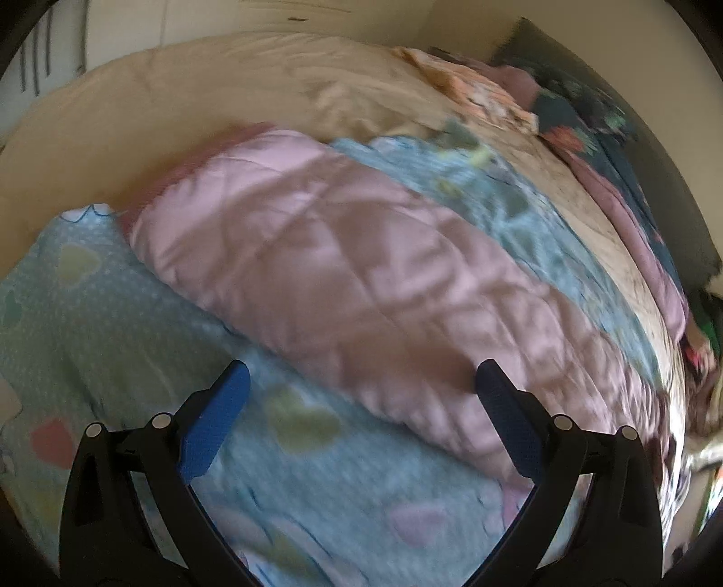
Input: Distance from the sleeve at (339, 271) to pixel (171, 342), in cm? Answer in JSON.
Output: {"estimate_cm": 8.8}
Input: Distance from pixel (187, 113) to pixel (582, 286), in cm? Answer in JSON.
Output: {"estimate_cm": 50.1}
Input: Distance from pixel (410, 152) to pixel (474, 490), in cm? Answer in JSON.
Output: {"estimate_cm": 28.9}
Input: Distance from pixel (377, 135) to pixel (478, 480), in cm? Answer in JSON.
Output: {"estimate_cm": 30.4}
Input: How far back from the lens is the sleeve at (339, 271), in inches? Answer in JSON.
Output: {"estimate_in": 5.0}
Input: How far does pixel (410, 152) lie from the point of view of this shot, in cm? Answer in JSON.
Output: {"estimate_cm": 25.8}
